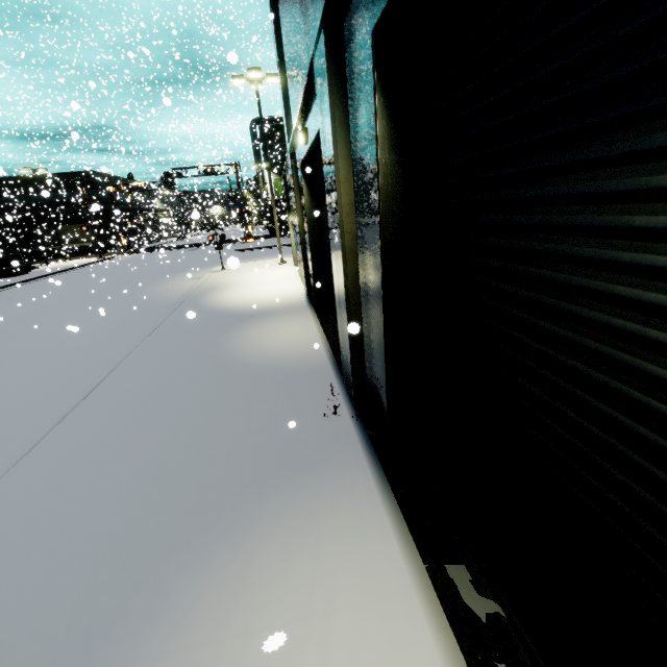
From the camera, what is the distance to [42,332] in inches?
483

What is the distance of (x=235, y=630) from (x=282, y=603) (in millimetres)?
392

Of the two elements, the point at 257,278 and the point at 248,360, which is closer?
the point at 248,360

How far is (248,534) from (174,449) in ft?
6.59

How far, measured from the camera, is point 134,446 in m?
4.94

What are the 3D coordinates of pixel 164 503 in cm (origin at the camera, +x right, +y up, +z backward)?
(-196, -197, -386)

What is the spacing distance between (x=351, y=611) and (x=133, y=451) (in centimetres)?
377

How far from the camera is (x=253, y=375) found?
266 inches

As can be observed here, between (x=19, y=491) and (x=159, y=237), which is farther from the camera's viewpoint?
(x=159, y=237)

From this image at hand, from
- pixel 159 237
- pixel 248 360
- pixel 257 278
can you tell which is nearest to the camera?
pixel 248 360

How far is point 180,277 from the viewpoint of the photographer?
2159 cm

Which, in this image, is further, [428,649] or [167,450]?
[167,450]

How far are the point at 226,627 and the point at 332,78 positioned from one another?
17.6ft

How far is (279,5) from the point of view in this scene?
30.7 feet

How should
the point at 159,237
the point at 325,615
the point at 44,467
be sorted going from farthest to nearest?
the point at 159,237, the point at 44,467, the point at 325,615

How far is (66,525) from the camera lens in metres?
3.70

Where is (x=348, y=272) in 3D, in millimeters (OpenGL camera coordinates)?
(203, 818, -4477)

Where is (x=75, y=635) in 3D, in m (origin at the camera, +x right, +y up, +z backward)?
(-2.07, -2.42, -2.68)

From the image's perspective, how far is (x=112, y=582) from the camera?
3.06 metres

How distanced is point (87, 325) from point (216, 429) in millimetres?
10807

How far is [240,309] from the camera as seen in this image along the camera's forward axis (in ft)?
38.8

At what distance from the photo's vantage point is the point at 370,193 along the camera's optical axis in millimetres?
3479

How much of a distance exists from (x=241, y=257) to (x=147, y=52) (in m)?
17.4
